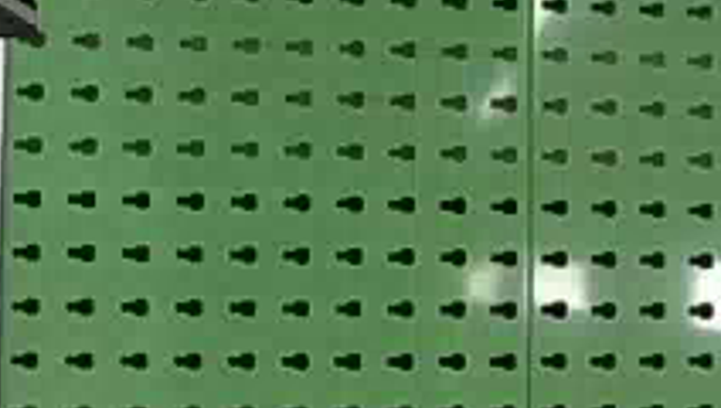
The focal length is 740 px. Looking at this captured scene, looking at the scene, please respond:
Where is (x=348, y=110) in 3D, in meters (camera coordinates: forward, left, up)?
(0.655, 0.010, 0.081)

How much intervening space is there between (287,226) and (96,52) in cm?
22.3

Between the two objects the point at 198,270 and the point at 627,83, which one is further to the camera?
the point at 627,83

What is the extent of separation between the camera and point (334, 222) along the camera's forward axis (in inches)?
25.35

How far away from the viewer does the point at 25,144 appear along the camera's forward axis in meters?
0.639

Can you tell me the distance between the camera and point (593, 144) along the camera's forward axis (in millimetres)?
667

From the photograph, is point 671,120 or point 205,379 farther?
point 671,120

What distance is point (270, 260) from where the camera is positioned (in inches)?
25.06

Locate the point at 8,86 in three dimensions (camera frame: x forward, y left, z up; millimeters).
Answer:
(639, 302, 100)

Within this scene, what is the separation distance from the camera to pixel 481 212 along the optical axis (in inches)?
25.72

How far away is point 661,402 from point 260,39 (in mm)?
483

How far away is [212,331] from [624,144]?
403 millimetres

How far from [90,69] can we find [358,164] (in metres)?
0.246

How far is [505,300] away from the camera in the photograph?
644mm

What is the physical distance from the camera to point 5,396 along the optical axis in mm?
607

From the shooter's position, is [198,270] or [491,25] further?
[491,25]

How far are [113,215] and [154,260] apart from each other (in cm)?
5.2

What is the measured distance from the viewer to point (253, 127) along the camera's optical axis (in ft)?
2.129

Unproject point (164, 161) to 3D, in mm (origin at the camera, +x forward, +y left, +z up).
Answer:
(640, 169, 36)

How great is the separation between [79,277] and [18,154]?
0.117 m

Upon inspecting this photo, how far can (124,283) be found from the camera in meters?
0.625
